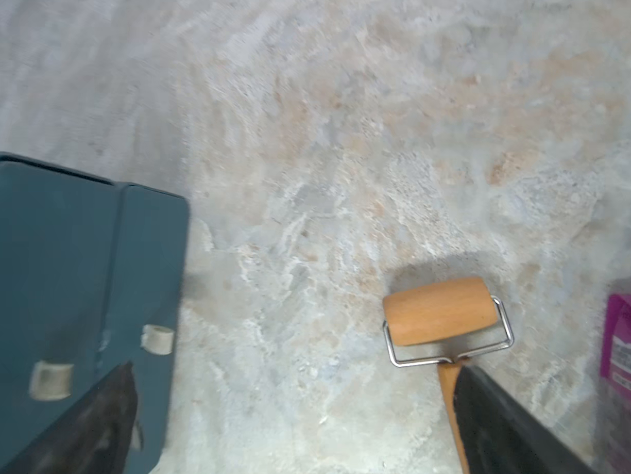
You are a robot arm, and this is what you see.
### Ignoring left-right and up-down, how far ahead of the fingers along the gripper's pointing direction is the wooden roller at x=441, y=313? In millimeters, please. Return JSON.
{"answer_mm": 88}

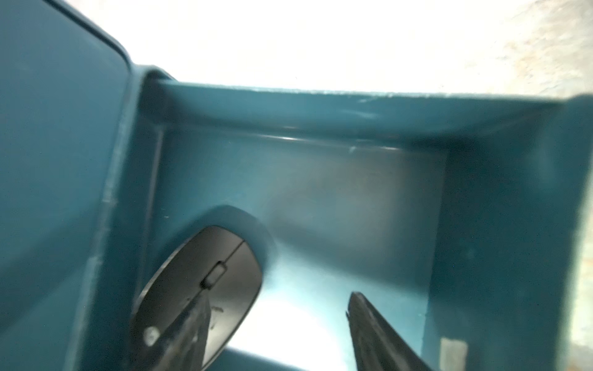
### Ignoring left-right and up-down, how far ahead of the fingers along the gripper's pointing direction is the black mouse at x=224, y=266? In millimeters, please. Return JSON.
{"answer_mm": 37}

